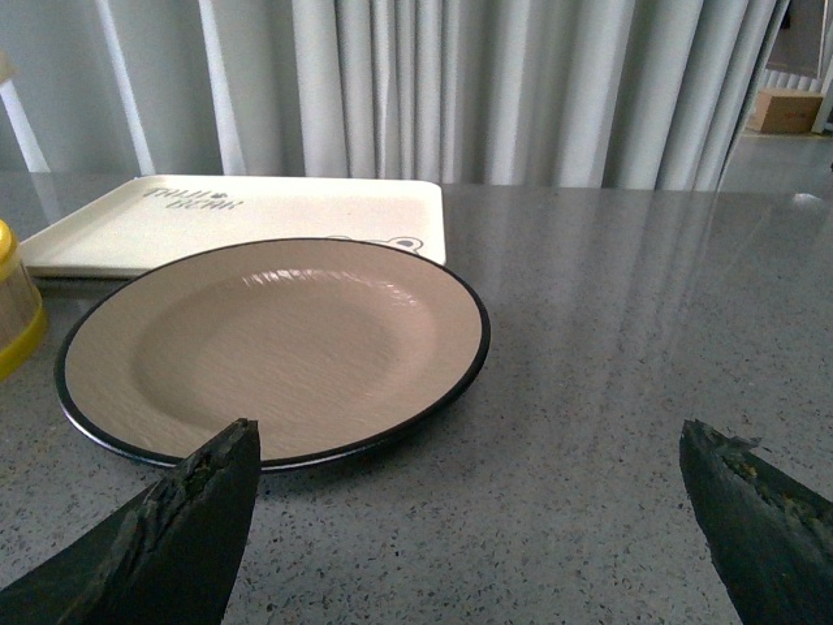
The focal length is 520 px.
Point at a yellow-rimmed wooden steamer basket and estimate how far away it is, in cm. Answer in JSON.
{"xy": [21, 305], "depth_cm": 33.1}
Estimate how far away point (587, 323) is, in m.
0.390
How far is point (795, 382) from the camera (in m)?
0.329
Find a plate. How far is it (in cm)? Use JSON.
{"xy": [333, 341], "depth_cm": 32.3}
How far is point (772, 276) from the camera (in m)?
0.467
